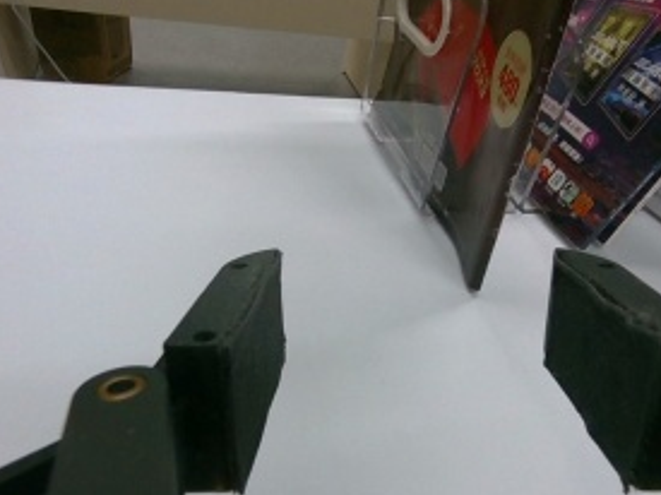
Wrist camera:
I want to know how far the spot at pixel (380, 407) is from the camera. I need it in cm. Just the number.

23.3

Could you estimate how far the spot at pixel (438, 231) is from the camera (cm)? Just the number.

34.3

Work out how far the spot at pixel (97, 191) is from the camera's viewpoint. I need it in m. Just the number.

0.322

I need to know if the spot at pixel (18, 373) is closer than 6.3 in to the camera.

no

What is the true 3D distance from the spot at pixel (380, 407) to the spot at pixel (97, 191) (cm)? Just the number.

21.2

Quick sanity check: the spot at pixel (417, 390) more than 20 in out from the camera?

no

